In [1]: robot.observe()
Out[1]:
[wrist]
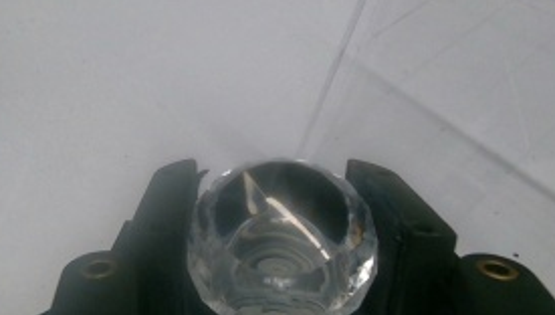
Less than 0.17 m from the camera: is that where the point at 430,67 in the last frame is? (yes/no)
no

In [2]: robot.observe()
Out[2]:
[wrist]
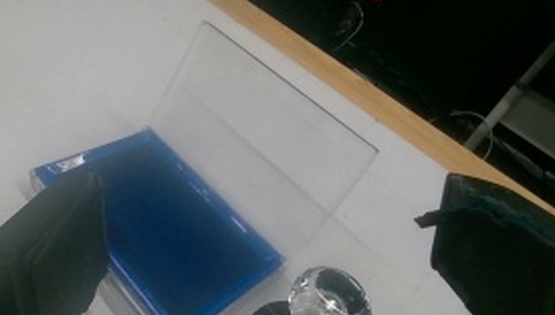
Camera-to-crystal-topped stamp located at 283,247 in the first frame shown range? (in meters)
0.081

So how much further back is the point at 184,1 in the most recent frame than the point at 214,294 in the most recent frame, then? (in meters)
0.286

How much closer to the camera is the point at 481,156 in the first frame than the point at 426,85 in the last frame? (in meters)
1.746

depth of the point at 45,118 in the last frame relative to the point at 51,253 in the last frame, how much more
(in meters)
0.231

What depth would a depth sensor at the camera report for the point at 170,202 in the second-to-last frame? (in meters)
0.085

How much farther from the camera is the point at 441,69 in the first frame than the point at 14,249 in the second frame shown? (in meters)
0.156

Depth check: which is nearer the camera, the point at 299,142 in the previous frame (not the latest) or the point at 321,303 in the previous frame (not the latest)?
point at 321,303 in the previous frame (not the latest)

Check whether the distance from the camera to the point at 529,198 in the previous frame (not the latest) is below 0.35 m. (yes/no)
yes

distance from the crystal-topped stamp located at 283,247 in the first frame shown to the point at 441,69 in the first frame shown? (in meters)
0.165

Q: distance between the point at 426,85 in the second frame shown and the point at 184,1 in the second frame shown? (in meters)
1.601

